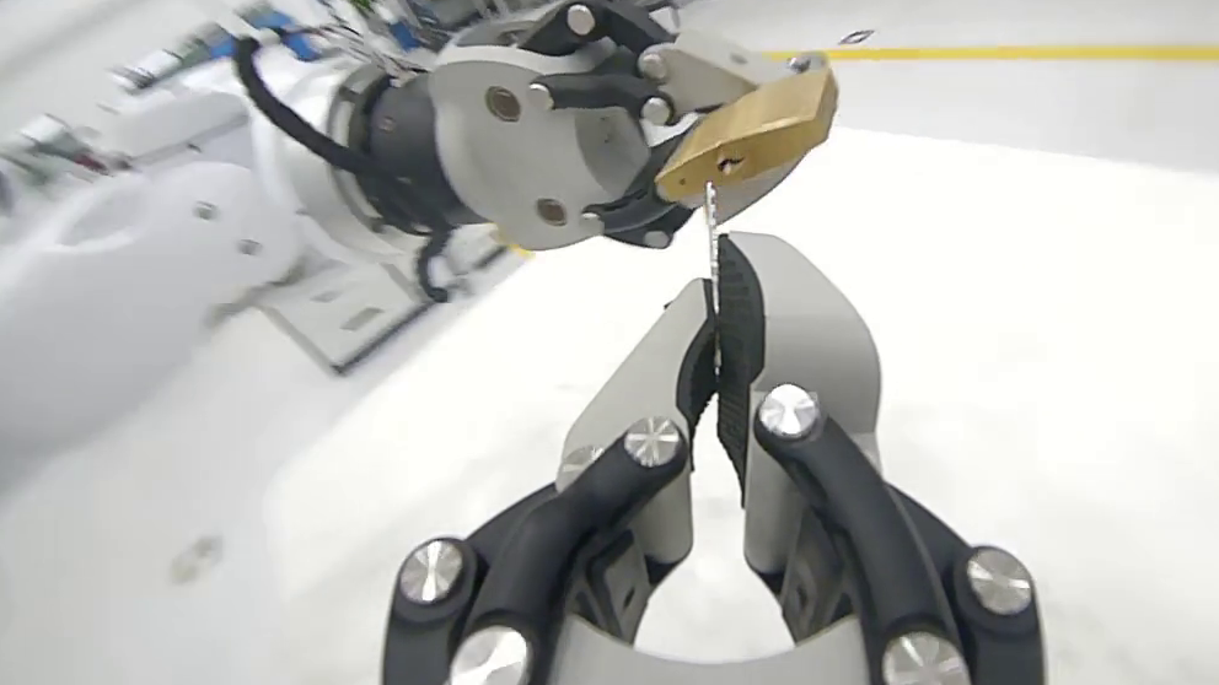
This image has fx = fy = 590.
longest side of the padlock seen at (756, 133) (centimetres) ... 5
